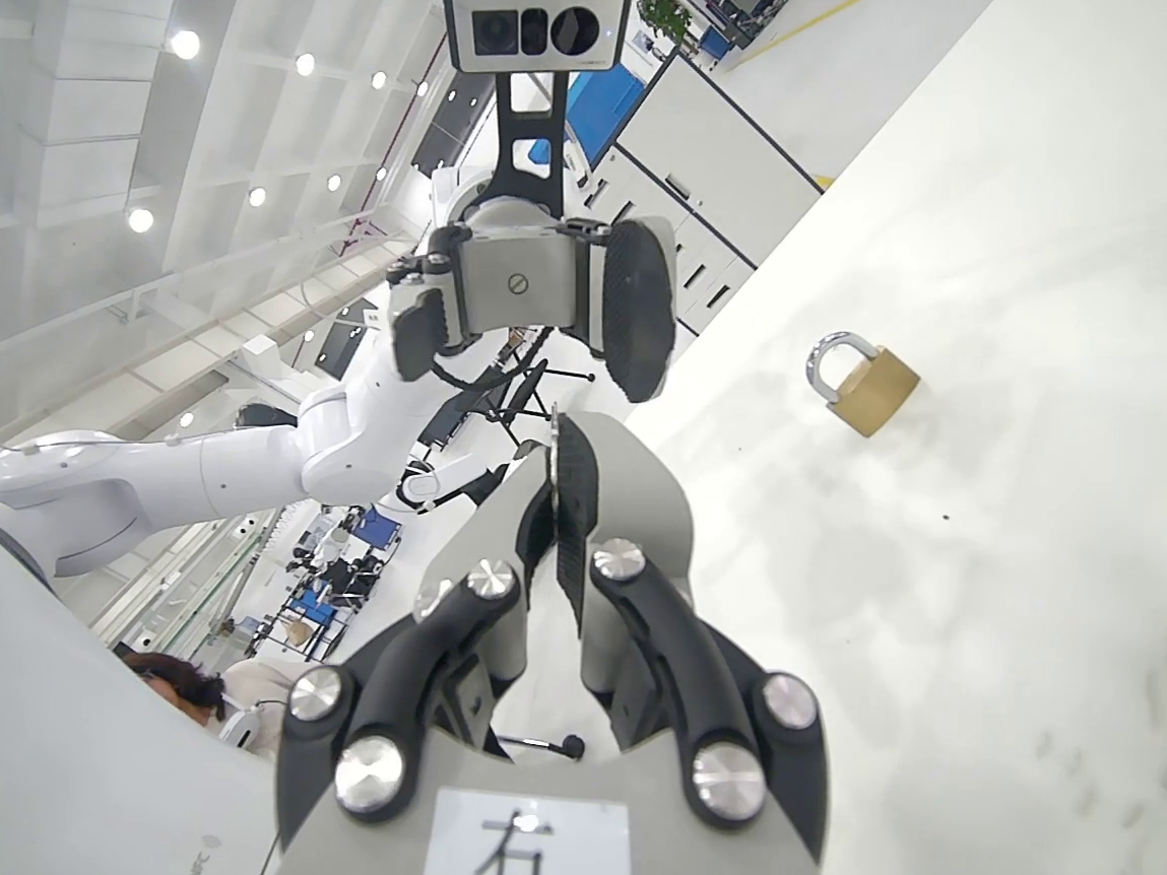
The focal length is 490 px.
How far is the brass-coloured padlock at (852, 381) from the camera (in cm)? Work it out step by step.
Real span ≈ 4.3 cm
Edges: (828, 410), (882, 347)
Span in pixels = sqrt((882 - 828)^2 + (410 - 347)^2) = 83 px
Distance from the camera = focal length * real span / span in pixels = 490 * 4.3 / 83 = 25.4 cm
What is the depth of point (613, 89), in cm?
204.1
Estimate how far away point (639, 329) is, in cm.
16.8
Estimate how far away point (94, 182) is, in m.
2.999
